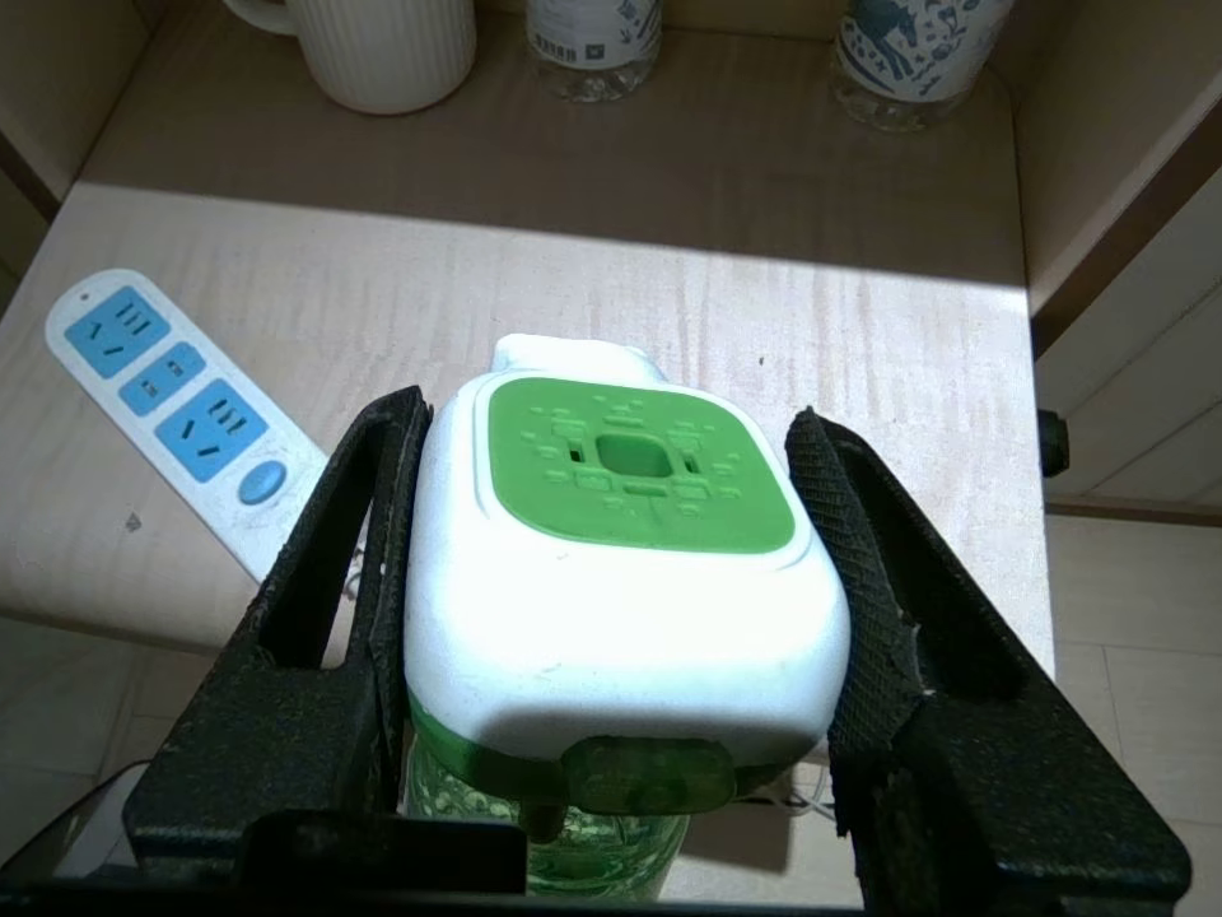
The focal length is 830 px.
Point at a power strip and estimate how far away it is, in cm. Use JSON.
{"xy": [172, 401], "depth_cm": 36.2}
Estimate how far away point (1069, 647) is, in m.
1.076
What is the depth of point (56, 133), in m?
0.415
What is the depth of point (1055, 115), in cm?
36.4
